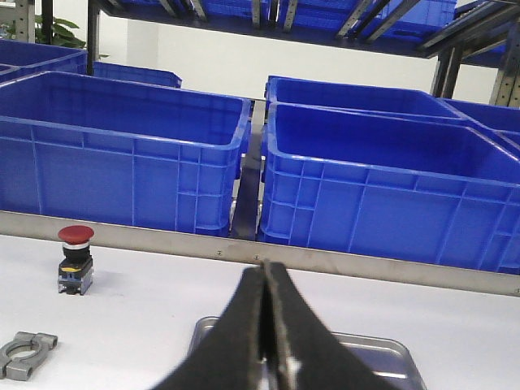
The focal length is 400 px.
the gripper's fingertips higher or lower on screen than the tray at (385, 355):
Higher
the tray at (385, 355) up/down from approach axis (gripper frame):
Down by 25.5cm
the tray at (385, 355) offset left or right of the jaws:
Right by 13.4cm
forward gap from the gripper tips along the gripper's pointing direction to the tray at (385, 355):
24.8cm
